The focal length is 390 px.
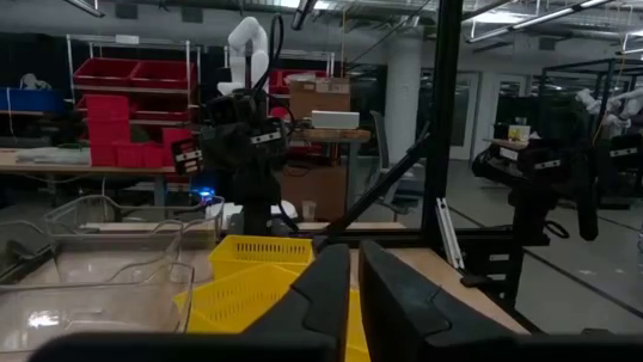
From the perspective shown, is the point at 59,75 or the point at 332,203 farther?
the point at 59,75

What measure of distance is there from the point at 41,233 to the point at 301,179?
1734 millimetres

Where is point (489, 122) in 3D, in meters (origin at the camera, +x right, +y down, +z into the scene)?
(2.035, -0.708, 4.679)

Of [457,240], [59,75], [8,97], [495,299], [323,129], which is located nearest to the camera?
[495,299]

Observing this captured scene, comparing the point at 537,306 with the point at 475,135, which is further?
the point at 475,135

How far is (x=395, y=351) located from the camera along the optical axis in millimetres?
74

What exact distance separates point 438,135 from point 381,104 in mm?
4101

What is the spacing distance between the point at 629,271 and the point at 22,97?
17.286 ft

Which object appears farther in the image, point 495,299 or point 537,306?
point 537,306

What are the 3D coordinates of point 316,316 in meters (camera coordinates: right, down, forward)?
(-0.001, 0.023, 0.064)

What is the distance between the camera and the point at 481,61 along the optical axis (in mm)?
4681

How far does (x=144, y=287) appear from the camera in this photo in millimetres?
543

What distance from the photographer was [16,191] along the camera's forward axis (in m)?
3.42

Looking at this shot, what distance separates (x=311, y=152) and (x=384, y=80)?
8.434 ft

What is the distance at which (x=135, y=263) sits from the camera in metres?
0.62

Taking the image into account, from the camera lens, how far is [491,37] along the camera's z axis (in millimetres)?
4663

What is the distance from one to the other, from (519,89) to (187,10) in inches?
162.06

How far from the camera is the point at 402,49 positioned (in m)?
4.57

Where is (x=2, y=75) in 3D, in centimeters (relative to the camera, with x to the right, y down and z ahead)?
(-350.0, -115.5, 427.6)

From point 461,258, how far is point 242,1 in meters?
4.76

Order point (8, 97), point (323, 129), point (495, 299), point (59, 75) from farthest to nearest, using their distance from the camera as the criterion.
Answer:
point (59, 75)
point (8, 97)
point (323, 129)
point (495, 299)

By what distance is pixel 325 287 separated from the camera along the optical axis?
2.96 inches

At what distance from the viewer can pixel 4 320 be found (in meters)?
0.45
